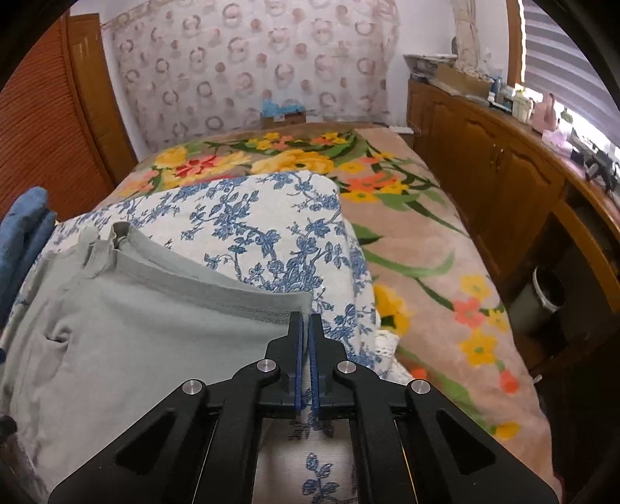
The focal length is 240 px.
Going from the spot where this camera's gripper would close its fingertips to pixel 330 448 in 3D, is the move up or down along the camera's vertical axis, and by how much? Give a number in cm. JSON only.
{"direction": "down", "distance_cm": 5.7}

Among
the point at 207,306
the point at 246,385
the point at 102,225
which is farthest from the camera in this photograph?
the point at 102,225

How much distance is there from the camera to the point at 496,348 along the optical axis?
1.076ft

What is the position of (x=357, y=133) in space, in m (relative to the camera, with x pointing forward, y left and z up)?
(1.037, -0.267, 0.603)

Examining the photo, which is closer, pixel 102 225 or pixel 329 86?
pixel 102 225

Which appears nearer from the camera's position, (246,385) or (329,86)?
(246,385)

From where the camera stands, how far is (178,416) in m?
0.052

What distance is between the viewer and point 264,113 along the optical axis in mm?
1557

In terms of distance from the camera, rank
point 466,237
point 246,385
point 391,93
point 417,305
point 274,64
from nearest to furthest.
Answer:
point 246,385 → point 417,305 → point 466,237 → point 274,64 → point 391,93

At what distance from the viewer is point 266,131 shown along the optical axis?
1.143 m

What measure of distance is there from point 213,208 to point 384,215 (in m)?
0.495

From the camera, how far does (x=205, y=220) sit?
8.43 inches

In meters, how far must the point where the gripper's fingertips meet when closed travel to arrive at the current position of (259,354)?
0.032

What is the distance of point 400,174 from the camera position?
2.458ft

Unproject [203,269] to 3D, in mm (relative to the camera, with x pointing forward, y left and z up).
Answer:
(172, 76, -10)

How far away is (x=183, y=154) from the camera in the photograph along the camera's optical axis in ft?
3.485

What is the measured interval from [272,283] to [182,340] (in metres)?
0.072

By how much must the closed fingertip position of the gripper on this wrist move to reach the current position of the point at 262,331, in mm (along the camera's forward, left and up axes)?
(3, 25, -7)

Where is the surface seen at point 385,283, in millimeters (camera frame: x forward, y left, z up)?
(467, -168, -54)

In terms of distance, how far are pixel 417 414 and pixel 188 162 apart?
1.254 meters

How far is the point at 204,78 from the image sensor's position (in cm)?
136.8

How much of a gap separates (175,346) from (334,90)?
193.6 centimetres

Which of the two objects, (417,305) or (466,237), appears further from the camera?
(466,237)

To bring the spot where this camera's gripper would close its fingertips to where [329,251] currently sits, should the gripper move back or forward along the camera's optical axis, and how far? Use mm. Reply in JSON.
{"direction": "forward", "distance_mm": 42}

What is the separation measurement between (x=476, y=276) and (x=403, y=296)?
206mm

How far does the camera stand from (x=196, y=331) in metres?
0.136

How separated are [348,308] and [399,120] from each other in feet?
6.798
